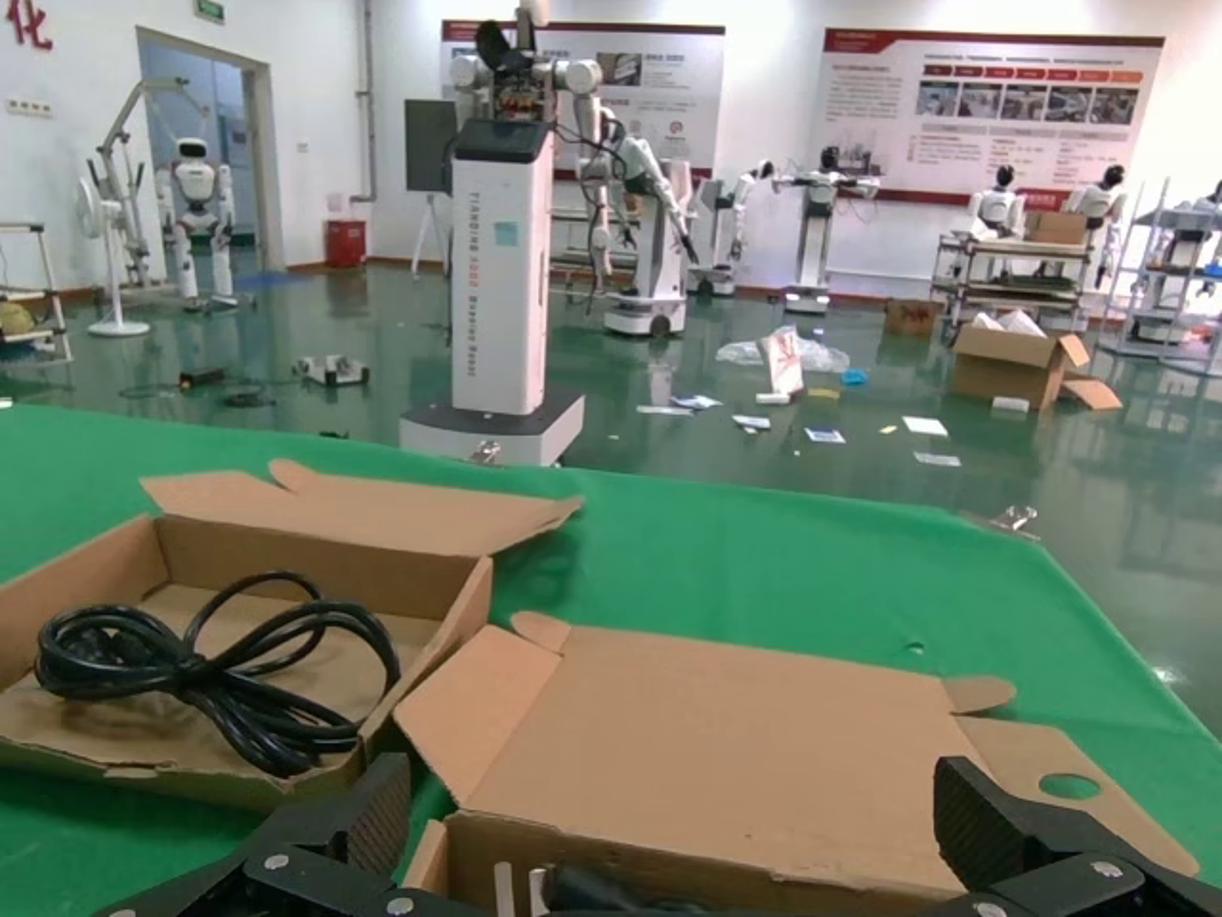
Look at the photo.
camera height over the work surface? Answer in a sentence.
The camera is at 11.1 inches.
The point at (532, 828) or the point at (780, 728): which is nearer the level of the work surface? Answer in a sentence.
The point at (780, 728) is lower.
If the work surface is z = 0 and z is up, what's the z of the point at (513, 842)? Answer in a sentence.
Its height is 1.9 inches.
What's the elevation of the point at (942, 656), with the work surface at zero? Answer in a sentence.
It's 0.0 inches up.
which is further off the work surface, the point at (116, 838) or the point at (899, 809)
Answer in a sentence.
The point at (899, 809) is higher.
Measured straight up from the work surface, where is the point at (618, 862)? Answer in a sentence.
It's 1.9 inches up.
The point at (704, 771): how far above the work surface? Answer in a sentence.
It's 1.3 inches up.
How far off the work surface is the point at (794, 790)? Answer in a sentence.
It's 1.1 inches up.
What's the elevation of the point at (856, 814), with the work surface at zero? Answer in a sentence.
It's 1.1 inches up.
